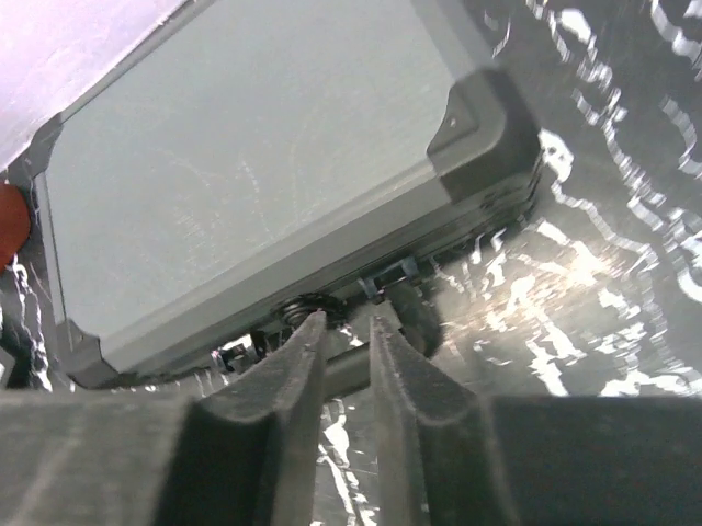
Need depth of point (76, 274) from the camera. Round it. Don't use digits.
Twenty-eight centimetres.
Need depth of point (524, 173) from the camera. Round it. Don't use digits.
Twenty centimetres.
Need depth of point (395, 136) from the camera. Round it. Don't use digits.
Twenty-one centimetres.
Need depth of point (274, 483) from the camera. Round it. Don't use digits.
Seven centimetres.
